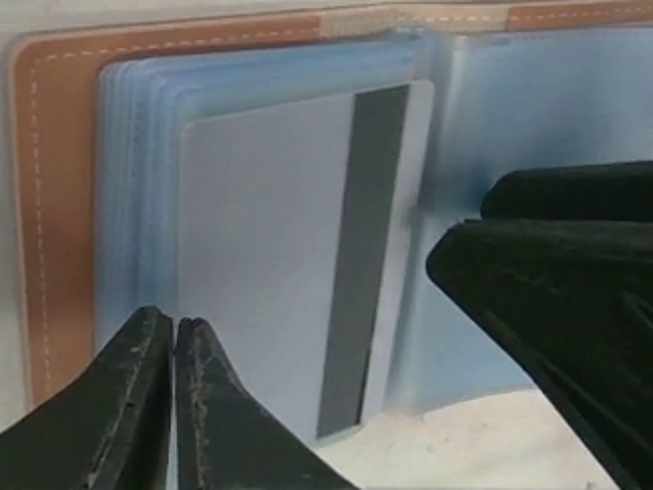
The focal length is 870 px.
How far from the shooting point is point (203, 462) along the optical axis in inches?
3.22

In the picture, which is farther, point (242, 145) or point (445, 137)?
point (445, 137)

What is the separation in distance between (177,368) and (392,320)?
0.09m

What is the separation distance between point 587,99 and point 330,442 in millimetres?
98

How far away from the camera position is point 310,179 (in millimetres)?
169

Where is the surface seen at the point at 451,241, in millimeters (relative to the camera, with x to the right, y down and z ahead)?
(23, -1, 170)

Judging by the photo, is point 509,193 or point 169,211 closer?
point 169,211

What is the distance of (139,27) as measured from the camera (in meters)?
0.15

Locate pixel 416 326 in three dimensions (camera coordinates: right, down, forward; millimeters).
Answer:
(20, 19, 206)

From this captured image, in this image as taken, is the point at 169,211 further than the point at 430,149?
No

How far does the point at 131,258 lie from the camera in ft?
0.52

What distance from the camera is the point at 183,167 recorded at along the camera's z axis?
0.15 metres

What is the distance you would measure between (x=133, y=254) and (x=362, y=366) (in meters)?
0.07

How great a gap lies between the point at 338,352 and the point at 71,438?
113mm

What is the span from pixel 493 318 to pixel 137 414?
0.09m

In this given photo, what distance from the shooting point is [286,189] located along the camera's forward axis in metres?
0.17

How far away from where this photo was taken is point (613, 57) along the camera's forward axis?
203 mm

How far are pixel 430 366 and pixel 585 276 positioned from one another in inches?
2.56

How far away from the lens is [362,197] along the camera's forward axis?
0.18m

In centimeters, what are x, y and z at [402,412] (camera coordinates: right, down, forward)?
(1.8, 4.2, 22.2)

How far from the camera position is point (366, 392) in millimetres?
207
